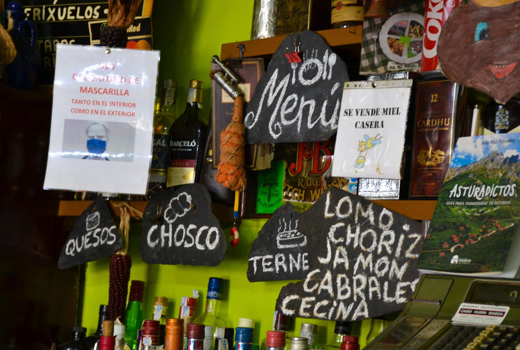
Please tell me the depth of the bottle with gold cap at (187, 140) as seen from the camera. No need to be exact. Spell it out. Seven feet
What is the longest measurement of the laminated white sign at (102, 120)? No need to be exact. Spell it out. One foot
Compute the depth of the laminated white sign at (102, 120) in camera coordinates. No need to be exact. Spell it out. Six feet
